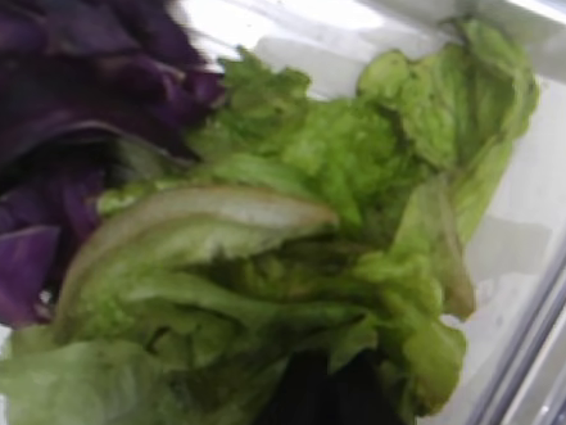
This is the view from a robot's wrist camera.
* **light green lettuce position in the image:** (303, 263)
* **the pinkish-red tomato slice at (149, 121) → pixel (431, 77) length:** Pinkish-red tomato slice not visible.
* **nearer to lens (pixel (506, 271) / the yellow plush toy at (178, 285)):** Not in the image.
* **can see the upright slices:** NO.
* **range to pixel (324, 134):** 12 centimeters.
